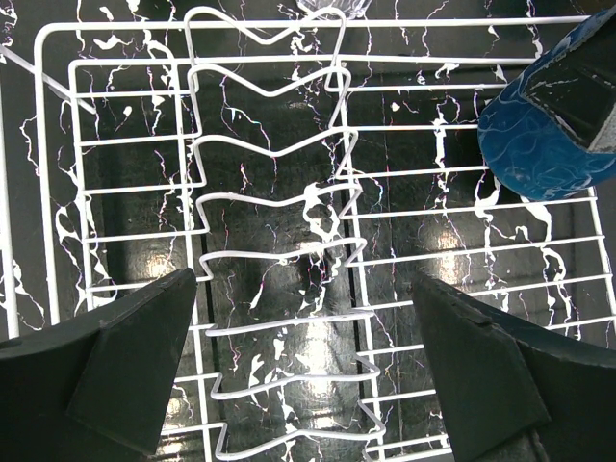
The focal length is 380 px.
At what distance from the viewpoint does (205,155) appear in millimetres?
258

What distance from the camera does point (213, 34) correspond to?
26.1cm

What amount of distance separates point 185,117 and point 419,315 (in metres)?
0.203

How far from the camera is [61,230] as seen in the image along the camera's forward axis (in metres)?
0.244

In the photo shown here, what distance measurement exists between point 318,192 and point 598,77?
0.537 ft

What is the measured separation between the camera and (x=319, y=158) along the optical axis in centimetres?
26.8

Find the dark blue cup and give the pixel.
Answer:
[549,126]

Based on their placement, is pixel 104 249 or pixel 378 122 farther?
pixel 378 122

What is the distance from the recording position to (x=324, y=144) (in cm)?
26.9

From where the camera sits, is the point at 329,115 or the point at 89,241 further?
the point at 329,115

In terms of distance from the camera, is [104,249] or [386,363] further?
[386,363]

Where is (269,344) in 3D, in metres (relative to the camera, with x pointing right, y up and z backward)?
(-0.028, -0.076, -0.260)

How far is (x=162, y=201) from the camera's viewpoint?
0.253 meters

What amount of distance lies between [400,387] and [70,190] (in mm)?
266

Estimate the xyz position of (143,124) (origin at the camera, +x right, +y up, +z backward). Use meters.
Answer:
(-0.112, 0.075, -0.253)

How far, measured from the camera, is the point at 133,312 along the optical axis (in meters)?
0.098

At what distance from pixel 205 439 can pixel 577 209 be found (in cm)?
31.9

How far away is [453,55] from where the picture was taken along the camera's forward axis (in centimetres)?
28.4
